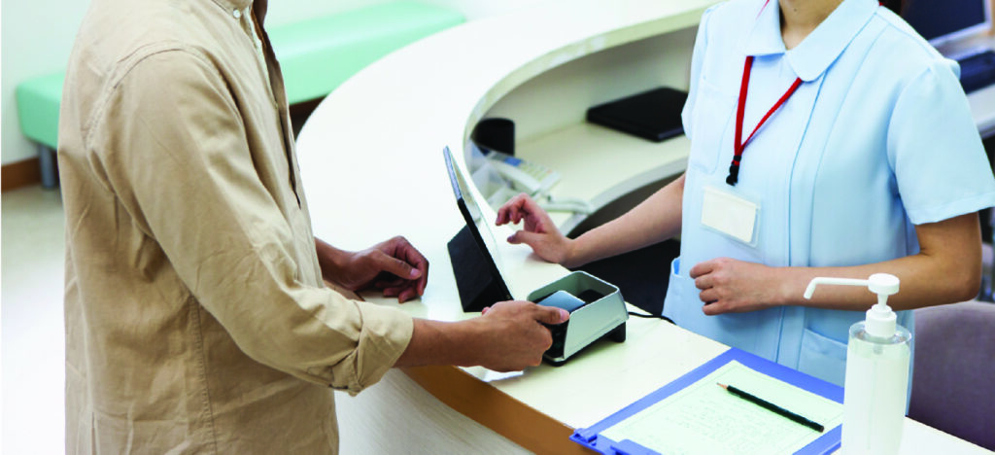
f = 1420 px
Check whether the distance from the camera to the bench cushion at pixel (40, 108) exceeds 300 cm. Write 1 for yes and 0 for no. 1
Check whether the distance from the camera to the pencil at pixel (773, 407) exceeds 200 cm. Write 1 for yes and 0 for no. 0
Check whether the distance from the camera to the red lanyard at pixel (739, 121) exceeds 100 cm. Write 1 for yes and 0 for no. 1
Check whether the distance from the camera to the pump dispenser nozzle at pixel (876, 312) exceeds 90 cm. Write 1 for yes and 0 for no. 1
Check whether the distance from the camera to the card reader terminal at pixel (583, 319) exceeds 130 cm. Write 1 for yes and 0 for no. 1
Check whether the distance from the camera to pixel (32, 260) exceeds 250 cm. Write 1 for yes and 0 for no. 1
